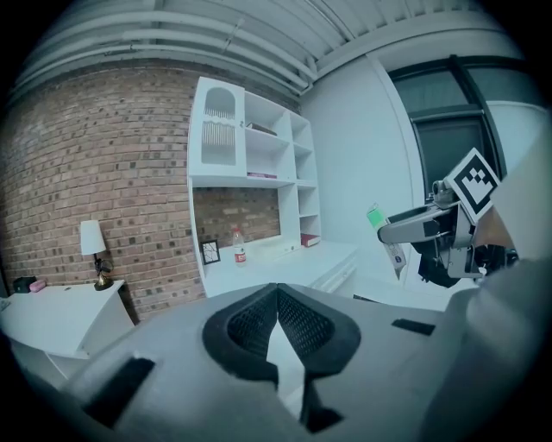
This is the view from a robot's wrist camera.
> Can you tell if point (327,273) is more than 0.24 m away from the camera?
yes
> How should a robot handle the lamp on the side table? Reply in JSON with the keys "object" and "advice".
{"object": "lamp", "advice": "Grip it gently by the base or stem, keep it upright, and avoid squeezing the shade."}
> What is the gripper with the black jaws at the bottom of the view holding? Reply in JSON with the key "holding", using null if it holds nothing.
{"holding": null}
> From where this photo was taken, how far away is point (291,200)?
1.013 m
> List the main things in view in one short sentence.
There is a brick wall, a table lamp, a white desk with shelves, a bottle, a small clock or frame, and another robot arm with a black and white marker.
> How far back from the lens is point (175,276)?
0.722 m
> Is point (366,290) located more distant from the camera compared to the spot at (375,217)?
yes
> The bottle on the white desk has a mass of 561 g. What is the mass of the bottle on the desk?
561 g
